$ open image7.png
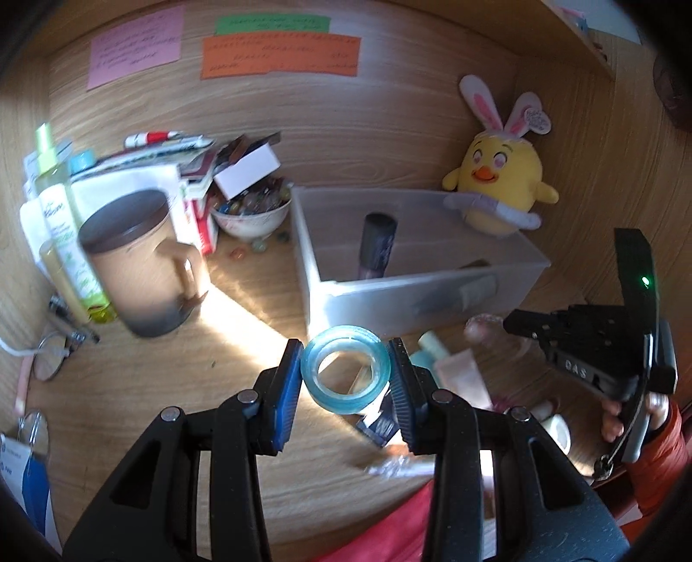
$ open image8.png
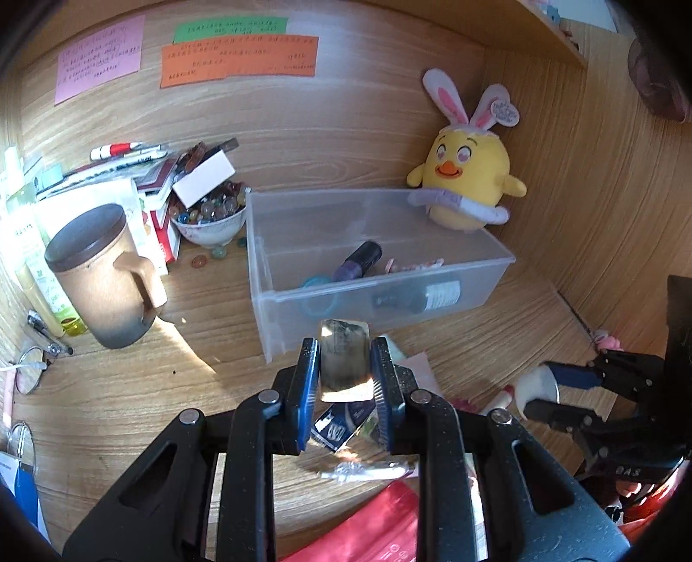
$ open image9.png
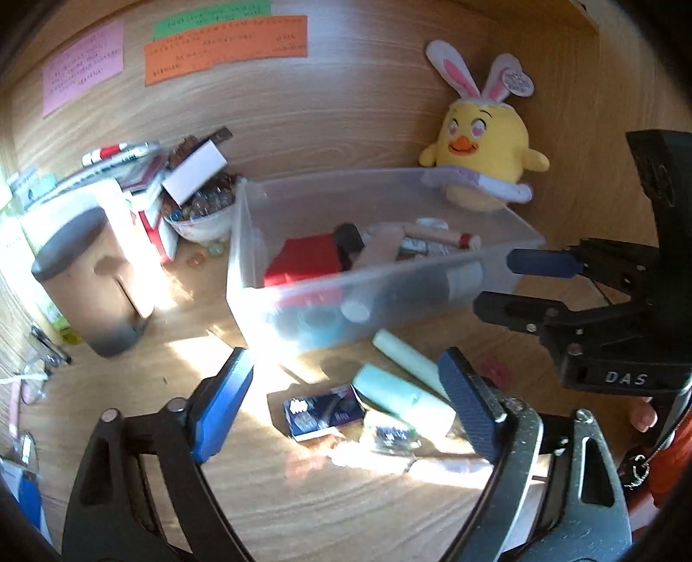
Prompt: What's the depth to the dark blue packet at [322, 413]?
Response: It's roughly 6 inches from the lens.

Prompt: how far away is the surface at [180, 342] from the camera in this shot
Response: About 8 inches.

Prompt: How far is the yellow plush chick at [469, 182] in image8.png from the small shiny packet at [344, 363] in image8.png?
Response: Roughly 13 inches.

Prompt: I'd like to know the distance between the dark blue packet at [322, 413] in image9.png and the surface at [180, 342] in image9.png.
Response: Roughly 5 inches.

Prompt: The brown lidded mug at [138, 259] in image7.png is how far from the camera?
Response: It's about 6 inches away.

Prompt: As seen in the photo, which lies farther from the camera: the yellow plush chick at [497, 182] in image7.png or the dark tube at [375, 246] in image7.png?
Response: The yellow plush chick is the farther one.

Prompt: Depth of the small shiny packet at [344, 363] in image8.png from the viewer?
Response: It's 5 inches away.

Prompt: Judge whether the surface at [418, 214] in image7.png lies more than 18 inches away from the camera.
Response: no

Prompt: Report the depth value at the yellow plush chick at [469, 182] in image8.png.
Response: Looks like 13 inches.

